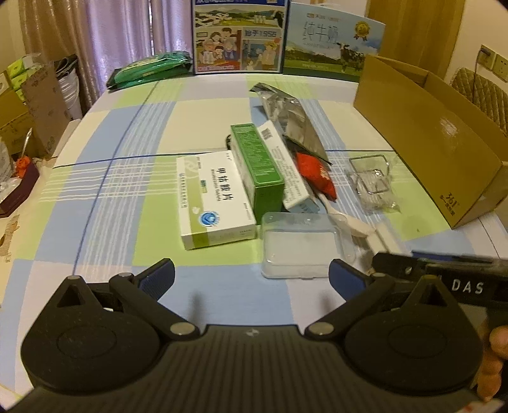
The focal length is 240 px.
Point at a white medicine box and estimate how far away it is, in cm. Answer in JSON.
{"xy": [215, 199], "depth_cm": 23.8}
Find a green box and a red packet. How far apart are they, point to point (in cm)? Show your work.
Green box: at (257, 165), depth ≈ 23.0 cm
Red packet: at (316, 176), depth ≈ 25.5 cm
Offset in the image plane ≈ 6.6 cm
Depth offset = 25.5 − 23.0 = 2.5 cm
Total distance = √(offset in the image plane² + depth offset²) = √(6.6² + 2.5²) = 7.1 cm
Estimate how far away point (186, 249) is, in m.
0.222
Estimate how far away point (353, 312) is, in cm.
6.7
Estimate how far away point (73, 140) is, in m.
0.338
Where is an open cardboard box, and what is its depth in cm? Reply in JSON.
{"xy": [425, 140], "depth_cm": 28.2}
